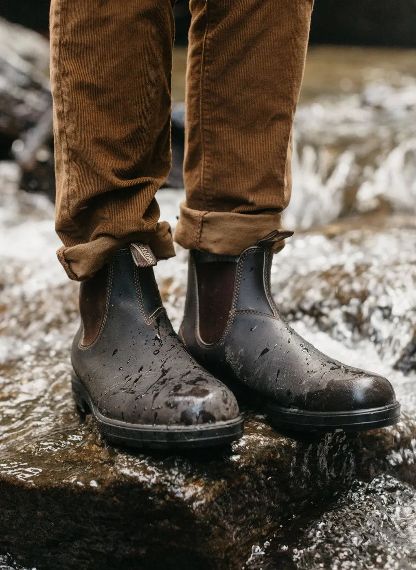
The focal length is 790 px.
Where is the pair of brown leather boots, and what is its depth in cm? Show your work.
Location: (209, 358)
Edges: (78, 330), (395, 399)
Span in the image = √((395 − 78)² + (399 − 330)²) = 324 px
True span ≈ 37.5 cm
Depth = focal length × true span ÷ span in the image = 790 × 37.5 ÷ 324 = 91.4 cm
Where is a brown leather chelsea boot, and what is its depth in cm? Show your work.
Location: (273, 349)
Edges: (189, 275), (366, 429)
Span in the image = √((366 − 189)² + (429 − 275)²) = 235 px
True span ≈ 27.7 cm
Depth = focal length × true span ÷ span in the image = 790 × 27.7 ÷ 235 = 93.1 cm
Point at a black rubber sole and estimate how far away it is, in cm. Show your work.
Location: (157, 431)
Edges: (78, 407), (239, 438)
Span in the image = √((239 − 78)² + (438 − 407)²) = 164 px
True span ≈ 16.9 cm
Depth = focal length × true span ÷ span in the image = 790 × 16.9 ÷ 164 = 81.4 cm
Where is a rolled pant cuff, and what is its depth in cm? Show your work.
Location: (108, 246)
Edges: (61, 263), (171, 236)
Span in the image = √((171 − 61)² + (263 − 236)²) = 113 px
True span ≈ 13.0 cm
Depth = focal length × true span ÷ span in the image = 790 × 13.0 ÷ 113 = 90.9 cm
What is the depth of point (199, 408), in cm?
80.8
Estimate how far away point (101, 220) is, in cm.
89.5
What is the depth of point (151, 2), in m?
0.850
